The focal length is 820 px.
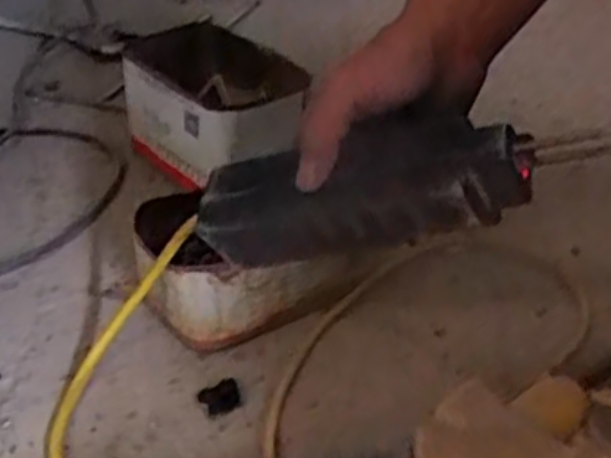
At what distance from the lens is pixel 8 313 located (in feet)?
2.04

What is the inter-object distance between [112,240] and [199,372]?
0.18 metres

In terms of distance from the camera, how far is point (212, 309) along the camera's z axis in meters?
0.58

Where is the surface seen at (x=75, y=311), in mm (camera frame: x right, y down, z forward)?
(-179, 65, 636)

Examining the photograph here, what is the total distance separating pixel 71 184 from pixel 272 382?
32.8 cm

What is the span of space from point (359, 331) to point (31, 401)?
9.56 inches

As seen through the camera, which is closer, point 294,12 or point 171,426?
point 171,426

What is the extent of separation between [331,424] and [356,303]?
12.0 centimetres

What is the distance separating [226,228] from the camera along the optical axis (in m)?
0.47

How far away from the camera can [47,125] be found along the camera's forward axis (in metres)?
0.86

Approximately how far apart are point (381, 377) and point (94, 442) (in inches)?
8.06

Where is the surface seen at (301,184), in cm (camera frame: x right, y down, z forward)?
(-0.2, -2.4, 44.1)

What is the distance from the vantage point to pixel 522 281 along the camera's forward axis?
0.70 meters

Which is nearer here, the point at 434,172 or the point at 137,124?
the point at 434,172

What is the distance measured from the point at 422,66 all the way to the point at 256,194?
0.11 meters

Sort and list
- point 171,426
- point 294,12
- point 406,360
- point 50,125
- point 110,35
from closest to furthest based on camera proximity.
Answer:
point 171,426 → point 406,360 → point 50,125 → point 110,35 → point 294,12

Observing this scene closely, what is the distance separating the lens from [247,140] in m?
0.70

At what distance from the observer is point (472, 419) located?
0.49m

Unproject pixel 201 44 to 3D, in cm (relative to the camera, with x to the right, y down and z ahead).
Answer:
(-9.8, -17.5, 77.8)

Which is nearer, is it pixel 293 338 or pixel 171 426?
pixel 171 426

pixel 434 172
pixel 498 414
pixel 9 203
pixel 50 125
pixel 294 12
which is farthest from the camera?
pixel 294 12

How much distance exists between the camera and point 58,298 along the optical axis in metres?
0.65

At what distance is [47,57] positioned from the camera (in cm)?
97.4
